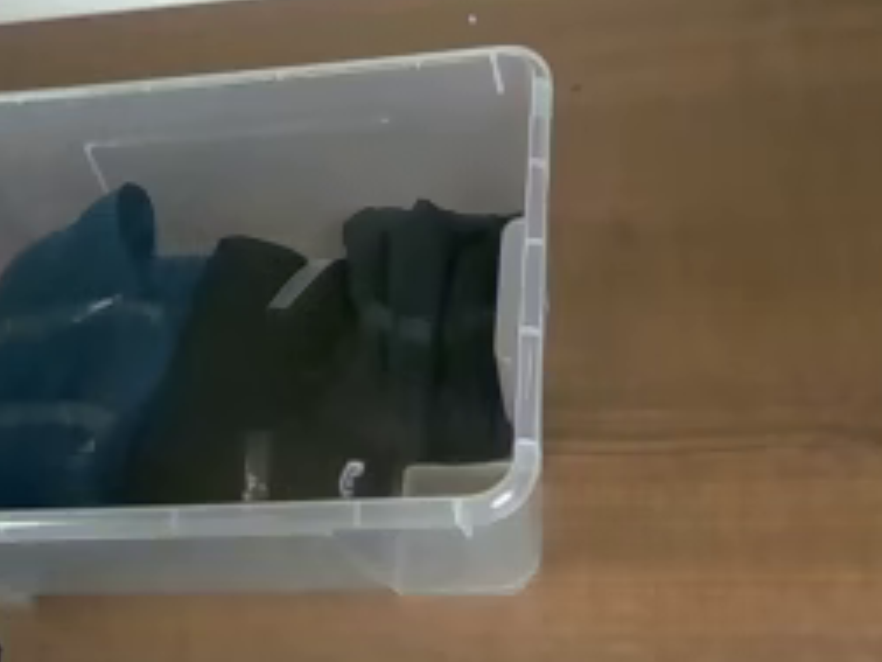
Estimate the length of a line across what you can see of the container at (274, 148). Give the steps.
Real size ≈ 28.4 cm
Edges: (129, 87), (137, 591)
Apparent size = √((137 - 129)² + (591 - 87)²) = 504 px
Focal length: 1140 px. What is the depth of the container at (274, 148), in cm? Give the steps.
Distance = focal length × real size / apparent size = 1140 × 28.4 / 504 = 64.2 cm
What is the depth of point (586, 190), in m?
0.74
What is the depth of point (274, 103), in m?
0.66
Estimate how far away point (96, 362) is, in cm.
62.0
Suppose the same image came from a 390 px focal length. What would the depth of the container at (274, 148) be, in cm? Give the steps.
Distance = focal length × real size / apparent size = 390 × 28.4 / 504 = 22.0 cm
